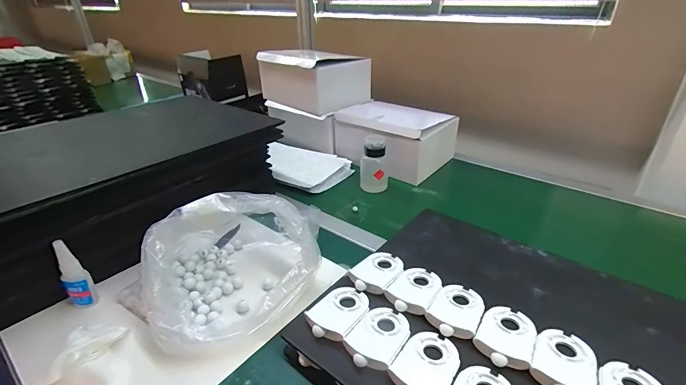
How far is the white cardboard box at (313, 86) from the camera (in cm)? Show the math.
Endpoints: (260, 82), (371, 82)
Physical span ≈ 30.6 cm
Apparent span = 371 − 260 = 111 px
Focal length ≈ 350 px
Distance = focal length × physical span ÷ apparent span = 350 × 30.6 ÷ 111 = 96.5 cm
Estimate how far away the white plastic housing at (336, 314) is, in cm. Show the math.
Endpoints: (313, 335), (365, 293)
Physical span ≈ 8.3 cm
Apparent span = √((365 − 313)² + (335 − 293)²) = 67 px
Distance = focal length × physical span ÷ apparent span = 350 × 8.3 ÷ 67 = 43.4 cm
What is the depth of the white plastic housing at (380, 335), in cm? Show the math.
Endpoints: (402, 314), (356, 366)
Physical span ≈ 8.0 cm
Apparent span = √((402 − 356)² + (366 − 314)²) = 69 px
Distance = focal length × physical span ÷ apparent span = 350 × 8.0 ÷ 69 = 40.6 cm
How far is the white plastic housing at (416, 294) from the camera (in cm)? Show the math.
Endpoints: (397, 310), (435, 273)
Physical span ≈ 7.2 cm
Apparent span = √((435 − 397)² + (310 − 273)²) = 53 px
Distance = focal length × physical span ÷ apparent span = 350 × 7.2 ÷ 53 = 47.5 cm
